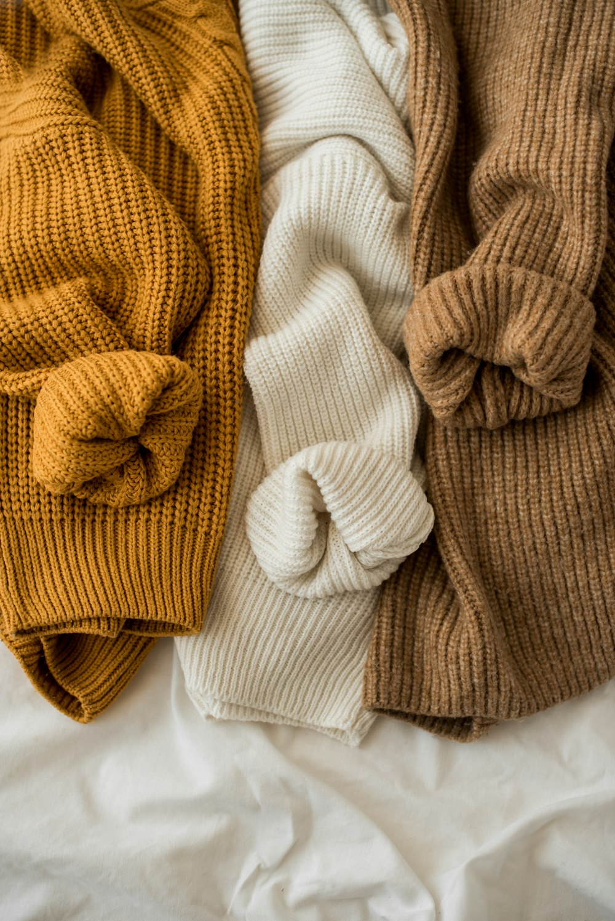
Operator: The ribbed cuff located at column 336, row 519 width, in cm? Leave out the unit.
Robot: 11
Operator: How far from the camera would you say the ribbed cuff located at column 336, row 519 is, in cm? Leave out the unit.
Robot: 57
